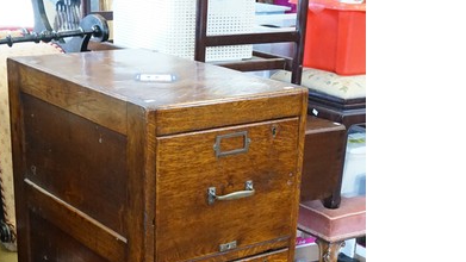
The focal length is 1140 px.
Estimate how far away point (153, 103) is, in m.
2.423
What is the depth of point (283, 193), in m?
2.655
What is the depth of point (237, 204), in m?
2.592
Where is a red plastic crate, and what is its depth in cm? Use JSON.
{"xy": [336, 36], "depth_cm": 351.1}
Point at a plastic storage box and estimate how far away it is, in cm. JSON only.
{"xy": [176, 16], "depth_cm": 314.9}
